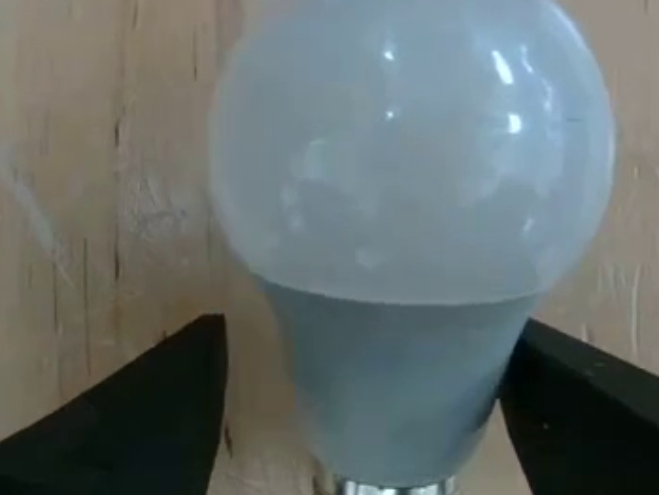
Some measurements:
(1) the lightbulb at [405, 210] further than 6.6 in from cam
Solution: no
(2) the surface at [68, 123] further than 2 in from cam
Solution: yes
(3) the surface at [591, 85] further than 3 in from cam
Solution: yes
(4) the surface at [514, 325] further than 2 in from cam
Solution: yes
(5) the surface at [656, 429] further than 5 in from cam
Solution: no
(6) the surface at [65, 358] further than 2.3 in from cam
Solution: yes
